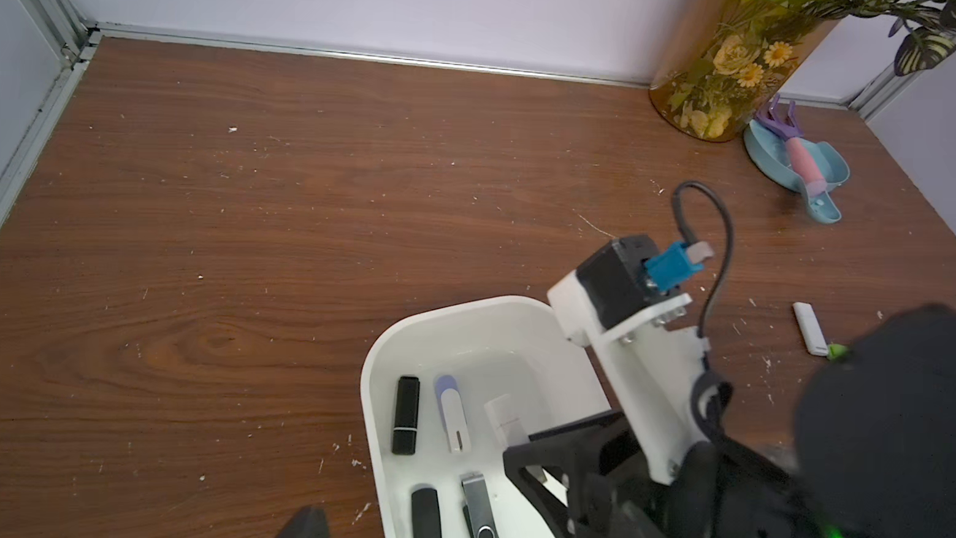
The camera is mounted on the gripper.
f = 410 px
Check the distance from my fingertips to the swivel stick at (481, 521).
Answer:
The swivel stick at (481, 521) is 23 cm away.
